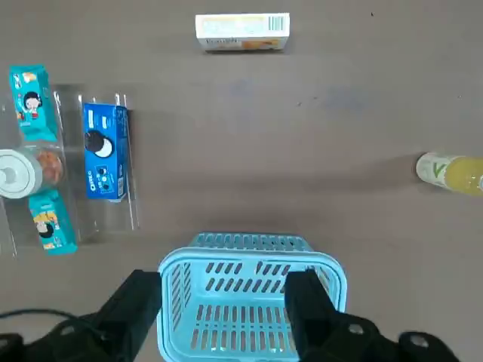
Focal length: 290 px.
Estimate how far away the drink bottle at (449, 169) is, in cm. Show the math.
True span ≈ 6.3 cm
Opposite edges: (448, 189), (451, 155)
Apparent span = sqrt((451 - 448)^2 + (189 - 155)^2) = 34 px
Distance from the camera = focal length * true span / apparent span = 290 * 6.3 / 34 = 53.7 cm
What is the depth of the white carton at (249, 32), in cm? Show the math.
True span ≈ 15.8 cm
Opposite edges: (196, 34), (290, 31)
Apparent span = sqrt((290 - 196)^2 + (34 - 31)^2) = 94 px
Distance from the camera = focal length * true span / apparent span = 290 * 15.8 / 94 = 48.7 cm
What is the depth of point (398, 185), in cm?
63.1
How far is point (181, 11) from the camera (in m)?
0.563
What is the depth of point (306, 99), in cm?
59.6
